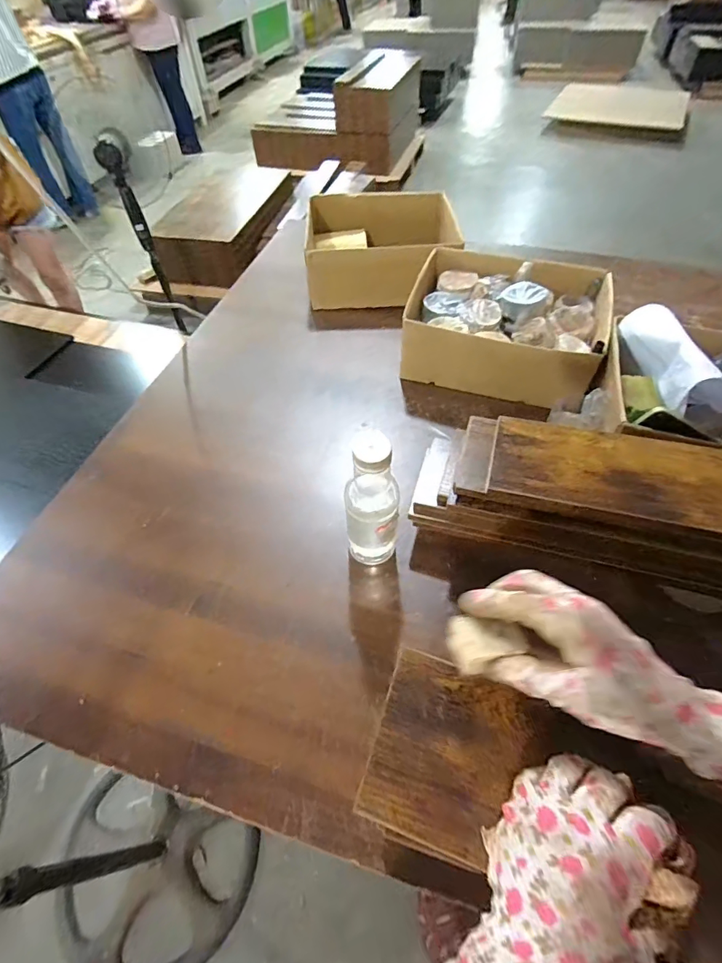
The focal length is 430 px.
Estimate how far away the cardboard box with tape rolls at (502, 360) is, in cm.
78.5
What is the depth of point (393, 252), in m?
0.904
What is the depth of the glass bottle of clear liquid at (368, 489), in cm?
50.7
